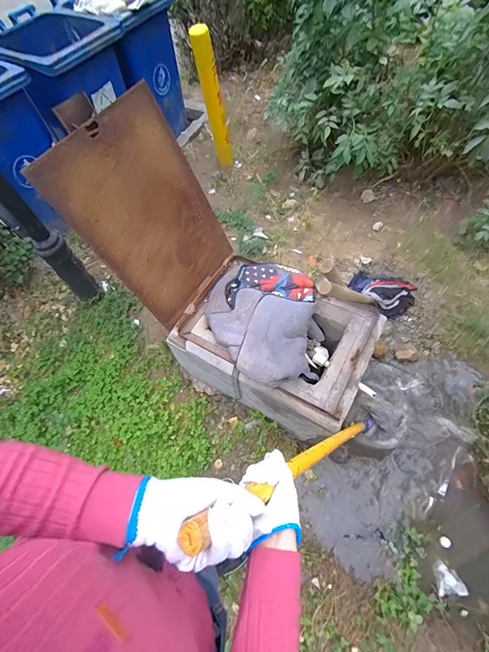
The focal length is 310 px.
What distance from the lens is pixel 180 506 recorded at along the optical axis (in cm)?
34.3

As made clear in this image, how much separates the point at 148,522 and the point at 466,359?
6.055 ft

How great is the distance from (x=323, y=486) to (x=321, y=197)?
194.0 centimetres

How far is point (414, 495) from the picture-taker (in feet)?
4.43

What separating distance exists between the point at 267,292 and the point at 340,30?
1.73m

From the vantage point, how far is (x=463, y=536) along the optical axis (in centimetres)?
128.5

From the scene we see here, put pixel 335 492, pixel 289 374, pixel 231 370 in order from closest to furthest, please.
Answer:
1. pixel 289 374
2. pixel 231 370
3. pixel 335 492

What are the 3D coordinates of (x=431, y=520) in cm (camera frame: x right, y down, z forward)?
(78.9, 82.1, 130.9)

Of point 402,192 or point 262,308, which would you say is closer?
point 262,308

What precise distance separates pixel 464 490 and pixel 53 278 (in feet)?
8.76

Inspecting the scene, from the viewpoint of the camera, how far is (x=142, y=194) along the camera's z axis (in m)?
1.10

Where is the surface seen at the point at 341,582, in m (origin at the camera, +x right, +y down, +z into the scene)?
(0.377, 0.999, 1.205)

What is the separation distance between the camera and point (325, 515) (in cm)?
134.2

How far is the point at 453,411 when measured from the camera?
1520 mm

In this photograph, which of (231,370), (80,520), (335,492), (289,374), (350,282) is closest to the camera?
(80,520)

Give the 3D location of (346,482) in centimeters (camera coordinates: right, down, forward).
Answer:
(45.8, 70.5, 139.5)

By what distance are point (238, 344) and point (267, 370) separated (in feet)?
0.53

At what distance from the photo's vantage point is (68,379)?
170.9 cm

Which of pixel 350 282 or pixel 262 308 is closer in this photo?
pixel 262 308

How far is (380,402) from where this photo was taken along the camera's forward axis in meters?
1.34

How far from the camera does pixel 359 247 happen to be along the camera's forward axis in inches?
79.64

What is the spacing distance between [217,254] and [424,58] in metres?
2.06

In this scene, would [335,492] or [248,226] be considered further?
[248,226]
